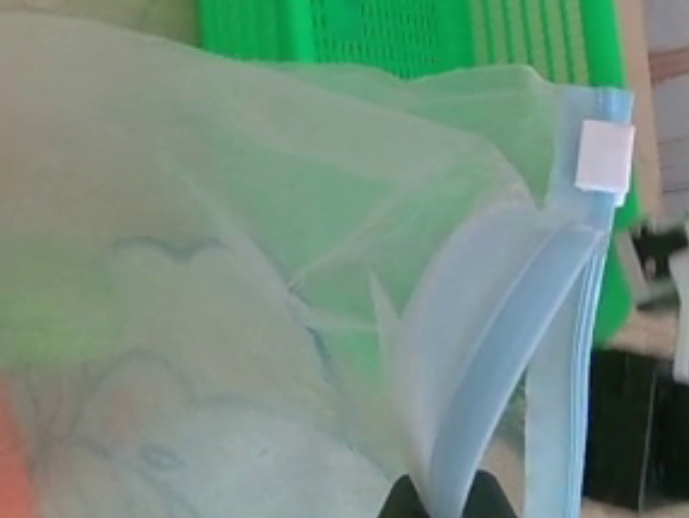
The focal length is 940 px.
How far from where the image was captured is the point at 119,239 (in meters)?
0.361

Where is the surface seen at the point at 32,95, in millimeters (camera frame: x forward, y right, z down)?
(361, -117, -62)

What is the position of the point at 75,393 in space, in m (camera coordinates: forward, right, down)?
(0.354, -0.097, 0.048)

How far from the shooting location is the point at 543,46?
0.544m

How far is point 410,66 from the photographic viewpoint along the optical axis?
0.537 meters

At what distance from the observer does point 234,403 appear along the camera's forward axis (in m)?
0.361

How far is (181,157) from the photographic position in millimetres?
357

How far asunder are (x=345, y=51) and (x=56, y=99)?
180mm

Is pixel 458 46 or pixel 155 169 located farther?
pixel 458 46

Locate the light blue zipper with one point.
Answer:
(497, 343)

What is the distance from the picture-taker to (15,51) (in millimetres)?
362

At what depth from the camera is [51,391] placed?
1.150ft

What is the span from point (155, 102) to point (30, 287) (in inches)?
3.21

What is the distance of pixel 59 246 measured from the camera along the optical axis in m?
0.356

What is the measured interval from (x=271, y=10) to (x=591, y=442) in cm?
21.8

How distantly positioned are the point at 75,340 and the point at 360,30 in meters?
0.243
